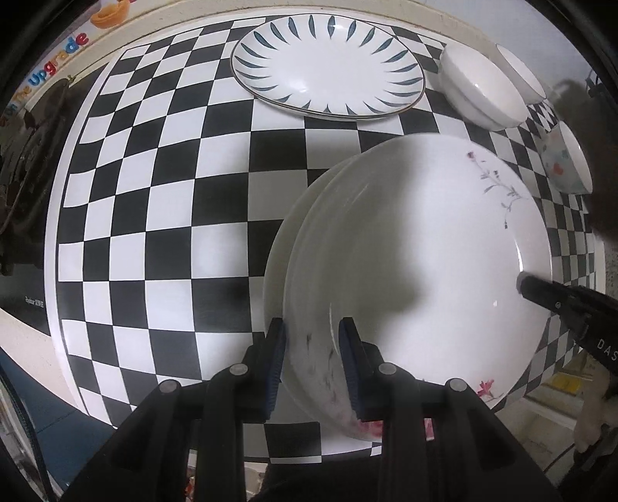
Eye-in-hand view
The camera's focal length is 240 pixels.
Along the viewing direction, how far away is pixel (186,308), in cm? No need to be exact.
15 cm from the camera.

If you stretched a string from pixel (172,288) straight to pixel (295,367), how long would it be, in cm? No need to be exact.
approx 11 cm

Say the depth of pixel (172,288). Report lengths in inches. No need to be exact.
It's about 6 in away.

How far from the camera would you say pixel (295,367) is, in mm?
Looks like 112 mm.

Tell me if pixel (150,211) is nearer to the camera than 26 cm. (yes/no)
Yes

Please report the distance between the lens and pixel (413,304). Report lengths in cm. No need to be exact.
Somewhere near 15 cm.

